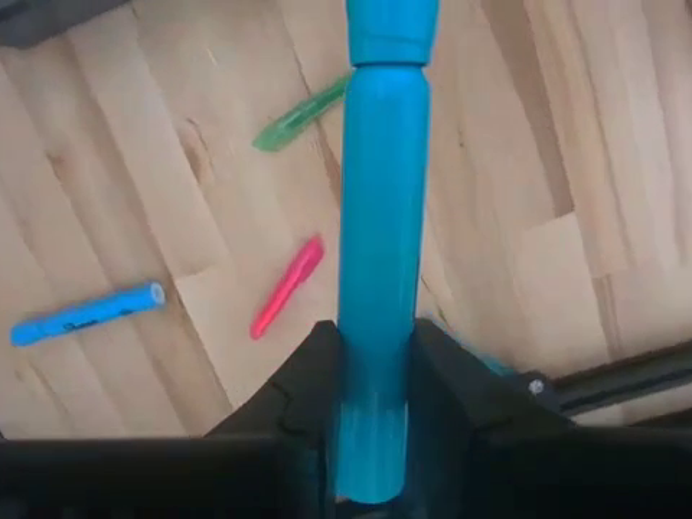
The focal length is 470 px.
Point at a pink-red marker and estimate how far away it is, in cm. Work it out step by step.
Pixel: (310, 254)
Edges: (254, 339), (321, 238)
Apparent span = √((321 - 254)² + (339 - 238)²) = 121 px
True span ≈ 8.9 cm
Depth = focal length · true span / apparent span = 470 · 8.9 / 121 = 34.6 cm
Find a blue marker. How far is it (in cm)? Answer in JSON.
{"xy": [144, 297], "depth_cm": 32.5}
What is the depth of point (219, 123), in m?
0.31
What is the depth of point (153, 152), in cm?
31.4
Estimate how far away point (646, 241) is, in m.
0.31
